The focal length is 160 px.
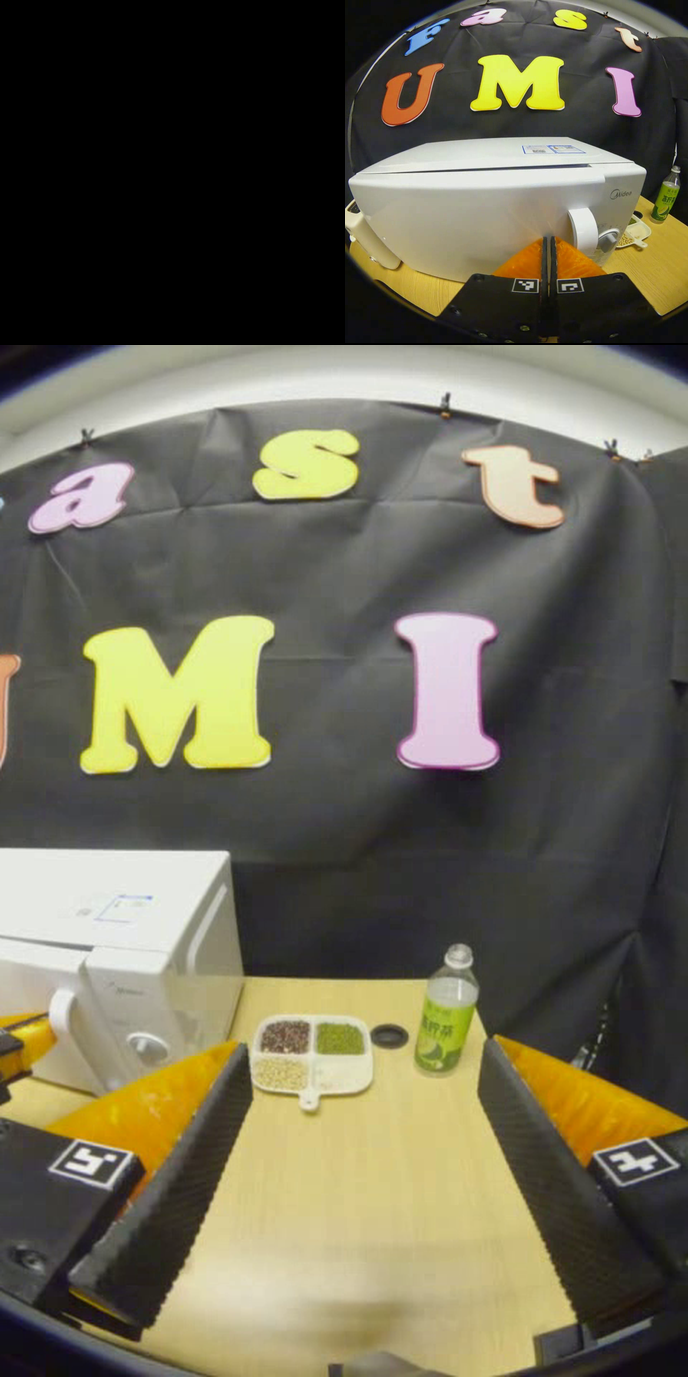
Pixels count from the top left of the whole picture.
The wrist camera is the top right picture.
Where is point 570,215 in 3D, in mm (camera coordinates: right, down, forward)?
(48, 46, 126)

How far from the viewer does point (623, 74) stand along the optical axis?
0.449 m

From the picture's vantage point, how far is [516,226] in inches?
5.23

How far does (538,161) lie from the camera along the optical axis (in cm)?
16.0

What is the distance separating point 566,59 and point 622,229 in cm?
71.5

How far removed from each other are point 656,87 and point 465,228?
974 mm

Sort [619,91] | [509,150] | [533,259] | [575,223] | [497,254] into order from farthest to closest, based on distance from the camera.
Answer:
[619,91]
[509,150]
[497,254]
[575,223]
[533,259]

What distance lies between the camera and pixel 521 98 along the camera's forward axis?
51.1 cm

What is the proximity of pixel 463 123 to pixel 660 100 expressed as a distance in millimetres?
945

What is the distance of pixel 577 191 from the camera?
0.404ft

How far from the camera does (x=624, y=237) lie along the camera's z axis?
282 mm

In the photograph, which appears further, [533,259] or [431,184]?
[431,184]

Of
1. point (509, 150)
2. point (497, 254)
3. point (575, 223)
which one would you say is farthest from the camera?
point (509, 150)

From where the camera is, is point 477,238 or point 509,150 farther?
point 509,150

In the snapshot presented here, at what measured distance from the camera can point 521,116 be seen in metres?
0.532

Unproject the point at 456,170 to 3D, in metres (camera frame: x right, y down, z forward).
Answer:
(-0.061, -0.001, 0.144)

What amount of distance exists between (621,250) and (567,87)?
66.0 cm

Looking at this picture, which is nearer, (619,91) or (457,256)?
(457,256)

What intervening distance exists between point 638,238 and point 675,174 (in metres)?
0.234

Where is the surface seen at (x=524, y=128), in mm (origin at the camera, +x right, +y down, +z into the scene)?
(22, -183, 544)

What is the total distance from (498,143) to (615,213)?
0.223m

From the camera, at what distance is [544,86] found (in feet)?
1.642

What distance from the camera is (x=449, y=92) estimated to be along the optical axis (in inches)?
18.55
